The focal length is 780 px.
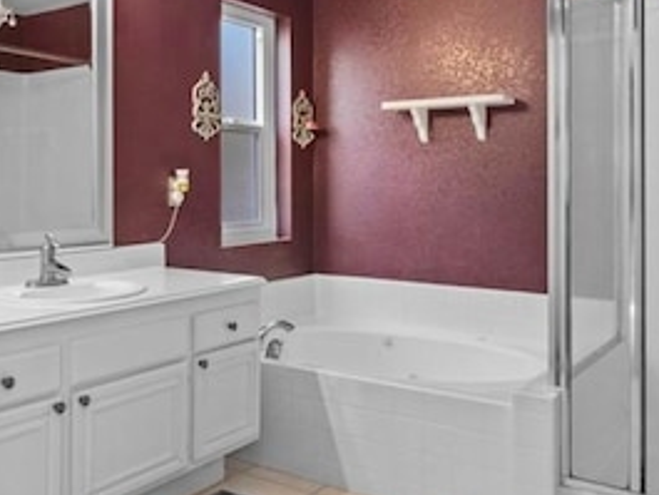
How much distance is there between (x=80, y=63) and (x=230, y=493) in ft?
5.74

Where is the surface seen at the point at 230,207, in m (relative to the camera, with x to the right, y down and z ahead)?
(-0.52, -0.21, 3.93)

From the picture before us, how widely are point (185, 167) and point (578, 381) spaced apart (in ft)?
5.88

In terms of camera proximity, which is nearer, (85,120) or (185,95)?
(85,120)

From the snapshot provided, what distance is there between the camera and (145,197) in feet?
10.5

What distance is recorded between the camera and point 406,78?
404 centimetres

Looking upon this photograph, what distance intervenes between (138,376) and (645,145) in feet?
7.54

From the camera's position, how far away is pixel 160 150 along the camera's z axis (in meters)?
3.28

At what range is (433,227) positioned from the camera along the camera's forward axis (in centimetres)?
405

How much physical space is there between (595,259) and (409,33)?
1.62 metres

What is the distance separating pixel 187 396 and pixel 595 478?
138 centimetres

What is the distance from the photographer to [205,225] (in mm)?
3573

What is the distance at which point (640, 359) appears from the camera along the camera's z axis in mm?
3172

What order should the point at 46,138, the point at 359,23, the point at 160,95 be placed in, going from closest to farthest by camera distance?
the point at 46,138, the point at 160,95, the point at 359,23

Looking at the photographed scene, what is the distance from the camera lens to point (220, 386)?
2.86 metres

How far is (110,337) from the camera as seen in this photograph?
2.37 m

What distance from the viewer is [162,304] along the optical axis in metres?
2.56

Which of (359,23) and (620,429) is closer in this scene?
(620,429)

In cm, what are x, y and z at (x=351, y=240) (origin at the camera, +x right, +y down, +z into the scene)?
(11, -5, 429)

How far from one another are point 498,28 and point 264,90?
122 cm

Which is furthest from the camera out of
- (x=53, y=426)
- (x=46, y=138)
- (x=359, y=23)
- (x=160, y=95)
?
(x=359, y=23)

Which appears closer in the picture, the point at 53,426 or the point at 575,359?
the point at 53,426

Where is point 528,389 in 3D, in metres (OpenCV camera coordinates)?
(0.66, 0.47, 2.77)
